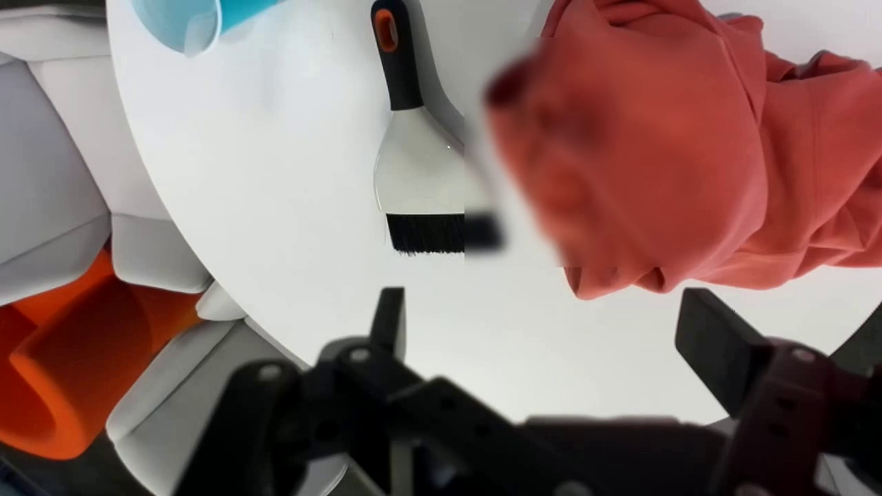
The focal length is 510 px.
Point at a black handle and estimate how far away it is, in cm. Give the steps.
Pixel: (393, 29)
Edge pixels: (380, 57), (414, 50)
Span in pixels = sqrt((414 - 380)**2 + (57 - 50)**2) = 35 px
Actual span ~ 3.4 cm
Distance = focal length * actual span / span in pixels = 510 * 3.4 / 35 = 49.5 cm
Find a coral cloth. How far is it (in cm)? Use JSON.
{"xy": [690, 147], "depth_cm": 34.6}
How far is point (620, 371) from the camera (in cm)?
68.2
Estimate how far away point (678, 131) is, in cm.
34.5
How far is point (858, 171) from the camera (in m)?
0.373
